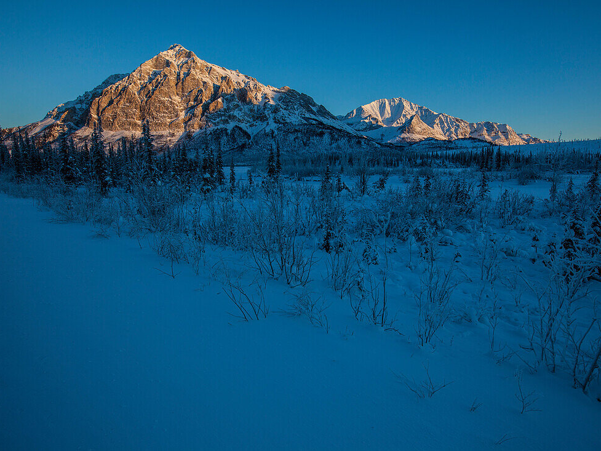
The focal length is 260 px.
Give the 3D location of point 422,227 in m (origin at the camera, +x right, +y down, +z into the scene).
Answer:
(3.10, 0.05, 6.39)

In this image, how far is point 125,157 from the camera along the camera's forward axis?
131ft

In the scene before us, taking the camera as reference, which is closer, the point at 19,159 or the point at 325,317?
the point at 325,317

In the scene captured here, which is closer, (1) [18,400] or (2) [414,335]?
(1) [18,400]

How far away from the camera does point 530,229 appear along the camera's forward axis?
682cm

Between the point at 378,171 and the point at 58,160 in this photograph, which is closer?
the point at 58,160

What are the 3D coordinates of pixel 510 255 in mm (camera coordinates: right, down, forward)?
(4490, 632, 5359)

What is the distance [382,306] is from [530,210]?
849cm

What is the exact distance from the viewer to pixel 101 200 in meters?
9.09

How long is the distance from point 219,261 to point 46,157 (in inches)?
1688

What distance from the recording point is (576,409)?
5.66 feet

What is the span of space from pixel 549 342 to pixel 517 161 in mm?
51089

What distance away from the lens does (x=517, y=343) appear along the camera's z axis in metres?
2.56

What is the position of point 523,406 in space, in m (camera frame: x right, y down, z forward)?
(1.48, 1.20, 1.66)

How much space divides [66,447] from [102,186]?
78.9 ft

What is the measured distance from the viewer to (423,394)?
174cm

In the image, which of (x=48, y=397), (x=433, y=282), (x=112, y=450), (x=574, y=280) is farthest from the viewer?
(x=433, y=282)

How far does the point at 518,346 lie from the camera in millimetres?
2484

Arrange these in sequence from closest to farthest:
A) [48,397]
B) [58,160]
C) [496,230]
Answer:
[48,397] < [496,230] < [58,160]

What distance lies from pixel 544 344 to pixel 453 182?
866 centimetres

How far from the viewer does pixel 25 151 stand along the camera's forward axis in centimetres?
3235

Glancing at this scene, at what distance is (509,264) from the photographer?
5010mm

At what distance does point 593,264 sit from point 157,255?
5493 mm
